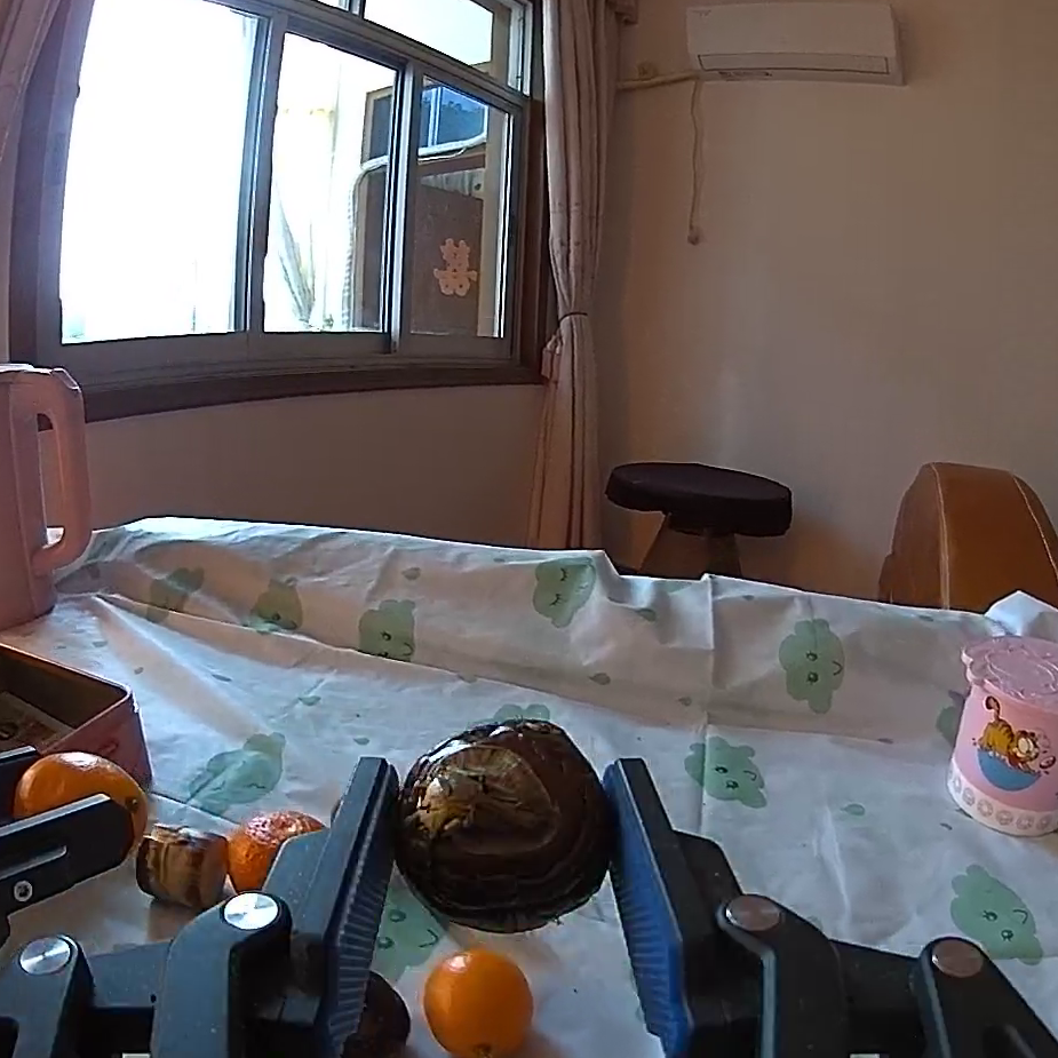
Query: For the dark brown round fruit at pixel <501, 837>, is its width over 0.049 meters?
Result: Nope
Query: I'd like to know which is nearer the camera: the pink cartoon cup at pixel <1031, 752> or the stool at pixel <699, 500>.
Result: The pink cartoon cup
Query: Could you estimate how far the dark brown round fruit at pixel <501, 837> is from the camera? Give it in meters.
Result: Around 0.100 meters
